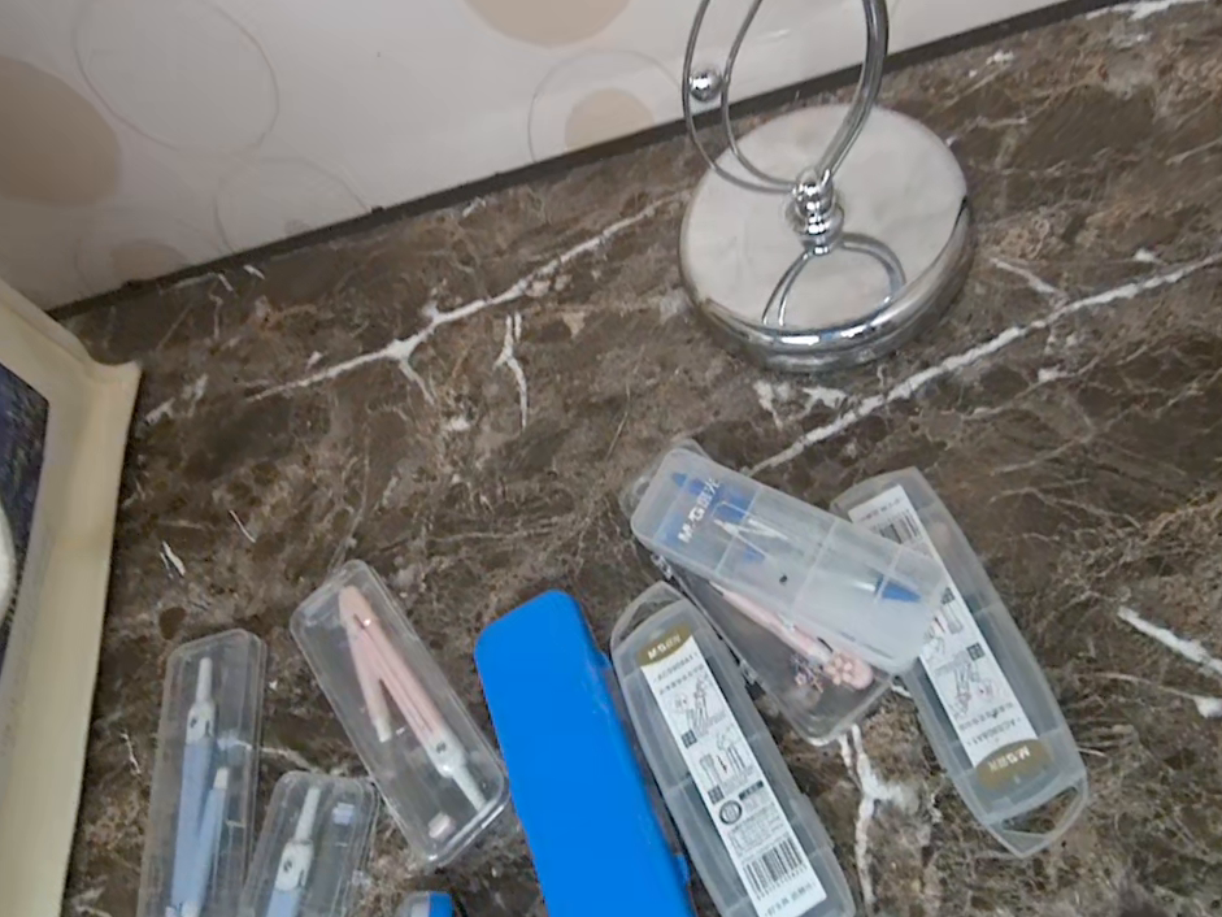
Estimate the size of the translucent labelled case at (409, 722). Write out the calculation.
Actual span ≈ 13.8 cm
Edge pixels: (329, 577), (474, 838)
Span in the image = √((474 − 329)² + (838 − 577)²) = 299 px
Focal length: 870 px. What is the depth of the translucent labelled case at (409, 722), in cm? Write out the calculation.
Depth = focal length × actual span / span in the image = 870 × 13.8 / 299 = 40.2 cm
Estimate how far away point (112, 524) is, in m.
0.472
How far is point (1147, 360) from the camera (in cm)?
37.2
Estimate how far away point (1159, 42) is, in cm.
44.2
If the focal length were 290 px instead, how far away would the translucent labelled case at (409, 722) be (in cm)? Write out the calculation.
Depth = focal length × actual span / span in the image = 290 × 13.8 / 299 = 13.4 cm
